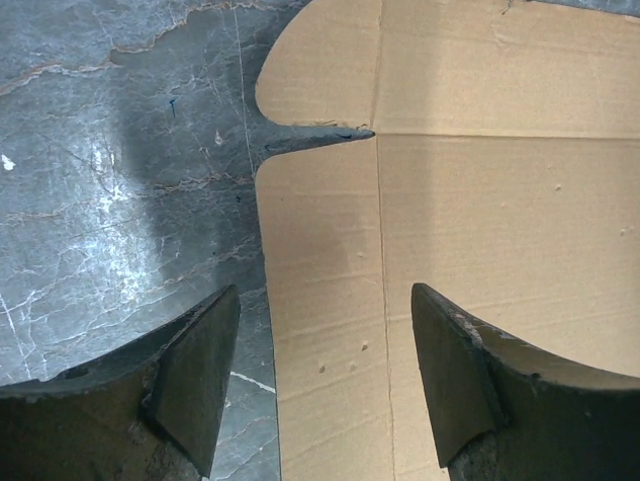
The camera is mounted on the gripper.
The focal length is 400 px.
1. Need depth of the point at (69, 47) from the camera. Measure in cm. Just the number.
13.1
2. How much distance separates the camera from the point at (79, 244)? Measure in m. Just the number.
0.154
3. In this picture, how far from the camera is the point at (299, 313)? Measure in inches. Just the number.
7.2
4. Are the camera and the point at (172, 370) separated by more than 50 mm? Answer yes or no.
Yes.
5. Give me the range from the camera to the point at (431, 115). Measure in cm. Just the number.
17.5
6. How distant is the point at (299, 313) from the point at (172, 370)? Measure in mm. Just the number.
101
